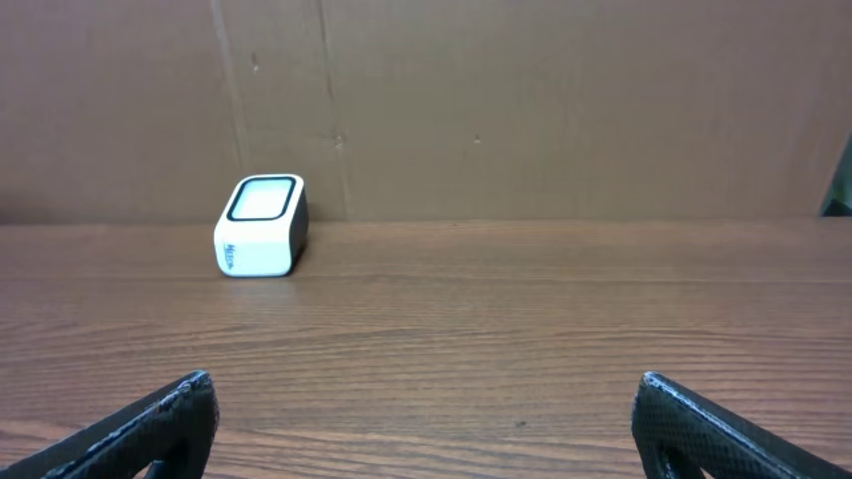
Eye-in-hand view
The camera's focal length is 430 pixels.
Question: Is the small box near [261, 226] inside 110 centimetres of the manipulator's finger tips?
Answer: yes

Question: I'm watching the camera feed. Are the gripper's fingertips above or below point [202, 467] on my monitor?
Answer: above

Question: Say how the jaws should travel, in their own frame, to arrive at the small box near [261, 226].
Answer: left: 18.8 centimetres, down: 12.4 centimetres and forward: 38.4 centimetres

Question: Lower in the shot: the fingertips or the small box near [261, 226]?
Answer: the fingertips

